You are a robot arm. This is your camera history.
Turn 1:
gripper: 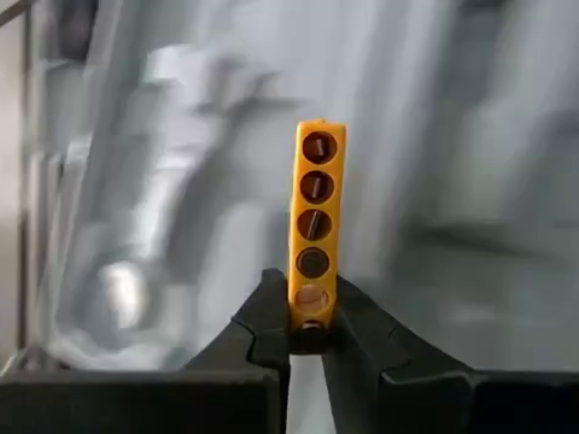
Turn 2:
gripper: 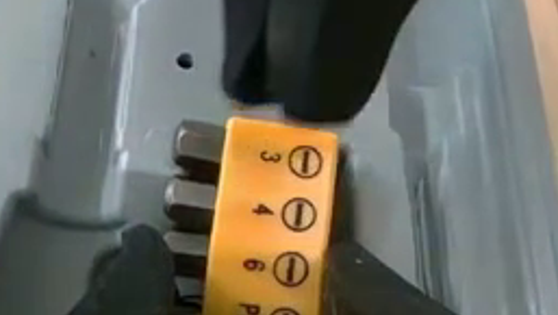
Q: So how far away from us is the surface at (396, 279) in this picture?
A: Around 9.0 cm.
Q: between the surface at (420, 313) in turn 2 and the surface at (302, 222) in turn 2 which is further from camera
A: It's the surface at (302, 222) in turn 2.
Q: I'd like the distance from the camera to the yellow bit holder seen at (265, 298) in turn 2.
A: It's 9.9 cm away.
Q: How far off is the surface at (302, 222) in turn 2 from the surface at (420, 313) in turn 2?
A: That's roughly 2.6 cm.
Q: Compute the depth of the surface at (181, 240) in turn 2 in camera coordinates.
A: Around 10.0 cm.
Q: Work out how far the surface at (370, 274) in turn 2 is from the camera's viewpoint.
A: About 9.1 cm from the camera.
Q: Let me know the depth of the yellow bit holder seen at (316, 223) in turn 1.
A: Looks like 8.0 cm.
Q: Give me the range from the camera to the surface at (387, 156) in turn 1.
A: I'd say 12.5 cm.
